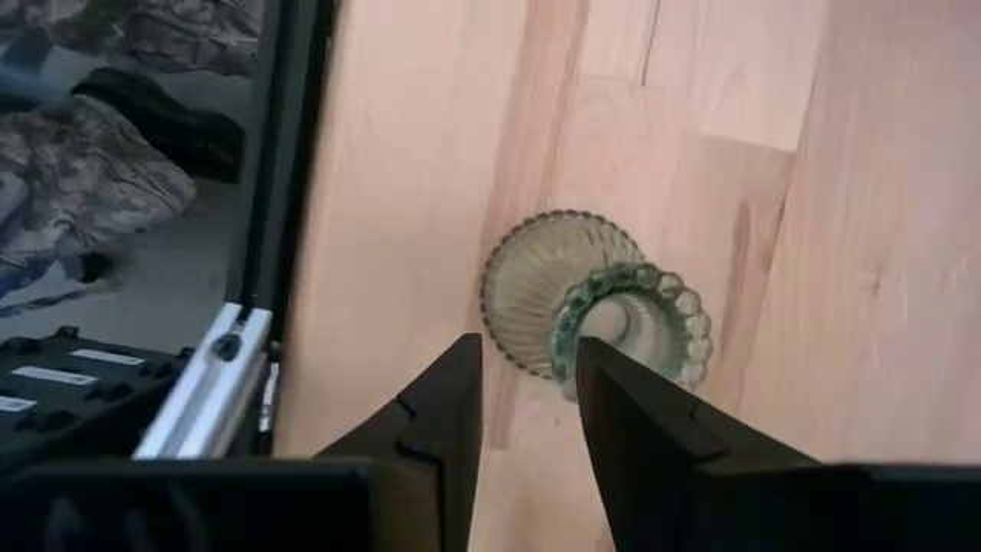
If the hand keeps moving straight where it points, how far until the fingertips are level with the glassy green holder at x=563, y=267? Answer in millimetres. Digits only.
84

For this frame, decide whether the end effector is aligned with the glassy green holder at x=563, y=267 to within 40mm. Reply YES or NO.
YES

